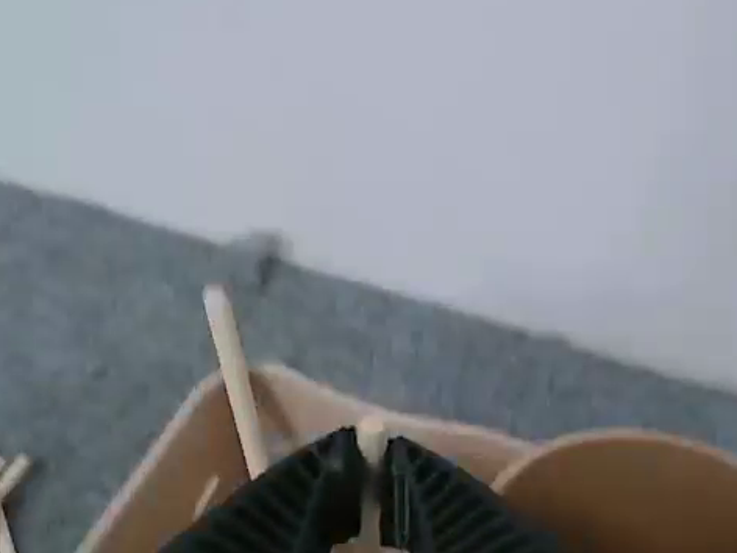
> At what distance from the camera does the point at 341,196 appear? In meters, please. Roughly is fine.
The depth is 0.41 m.
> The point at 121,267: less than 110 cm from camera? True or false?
true
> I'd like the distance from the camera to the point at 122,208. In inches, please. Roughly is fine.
That's 19 in.
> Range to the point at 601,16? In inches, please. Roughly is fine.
Depth: 12 in.
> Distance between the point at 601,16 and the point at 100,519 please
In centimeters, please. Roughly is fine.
Best guess: 31 cm.
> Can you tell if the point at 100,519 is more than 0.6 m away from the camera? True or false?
false
